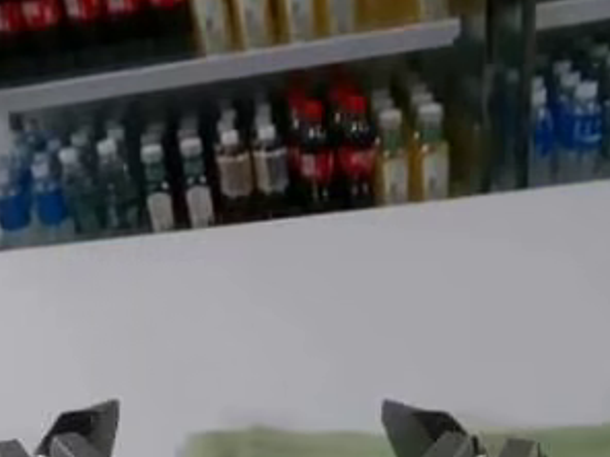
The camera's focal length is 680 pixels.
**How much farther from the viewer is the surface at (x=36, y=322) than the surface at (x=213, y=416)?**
The depth of the surface at (x=36, y=322) exceeds that of the surface at (x=213, y=416) by 2.8 inches.

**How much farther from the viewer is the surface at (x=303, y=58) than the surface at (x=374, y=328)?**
The depth of the surface at (x=303, y=58) exceeds that of the surface at (x=374, y=328) by 32.8 inches.

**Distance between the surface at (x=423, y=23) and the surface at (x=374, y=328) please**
The distance separating the surface at (x=423, y=23) and the surface at (x=374, y=328) is roughly 37.3 inches.

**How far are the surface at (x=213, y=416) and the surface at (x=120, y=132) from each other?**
In the real scene, the surface at (x=213, y=416) and the surface at (x=120, y=132) are separated by 42.5 inches, point to point.

